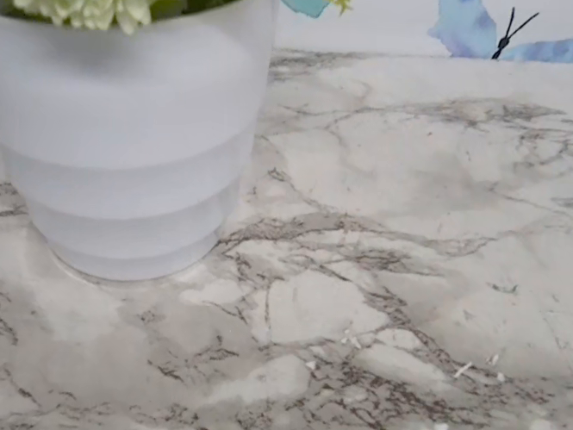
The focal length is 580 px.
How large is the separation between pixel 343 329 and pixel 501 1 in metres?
0.320

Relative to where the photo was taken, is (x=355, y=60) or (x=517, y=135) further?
(x=355, y=60)

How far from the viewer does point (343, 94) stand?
39.8 cm

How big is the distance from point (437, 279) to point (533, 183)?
0.101 metres

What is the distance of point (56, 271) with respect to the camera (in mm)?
250

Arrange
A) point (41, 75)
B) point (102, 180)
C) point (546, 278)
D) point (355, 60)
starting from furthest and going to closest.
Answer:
point (355, 60)
point (546, 278)
point (102, 180)
point (41, 75)

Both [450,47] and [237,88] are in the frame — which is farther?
[450,47]

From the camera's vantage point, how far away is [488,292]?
0.271 metres

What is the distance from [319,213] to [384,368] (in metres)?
0.093

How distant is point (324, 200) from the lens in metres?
0.311

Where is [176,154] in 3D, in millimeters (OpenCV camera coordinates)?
(-41, -20, 211)

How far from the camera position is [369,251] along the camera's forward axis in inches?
11.15

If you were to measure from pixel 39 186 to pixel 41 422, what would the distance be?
8.1 cm

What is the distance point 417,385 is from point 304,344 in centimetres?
4.6

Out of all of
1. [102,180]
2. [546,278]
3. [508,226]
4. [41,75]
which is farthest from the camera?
[508,226]

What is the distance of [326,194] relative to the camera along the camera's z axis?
1.032 feet

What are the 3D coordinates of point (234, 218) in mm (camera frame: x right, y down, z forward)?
(-27, 3, 292)

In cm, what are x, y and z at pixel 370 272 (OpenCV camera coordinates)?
(3.8, 2.6, 27.3)

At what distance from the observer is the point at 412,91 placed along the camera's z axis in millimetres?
408

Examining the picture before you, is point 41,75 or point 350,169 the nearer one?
point 41,75

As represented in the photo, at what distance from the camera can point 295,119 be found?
1.207 feet

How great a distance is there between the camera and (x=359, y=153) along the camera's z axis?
13.60 inches

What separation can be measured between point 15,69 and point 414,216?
0.669 ft
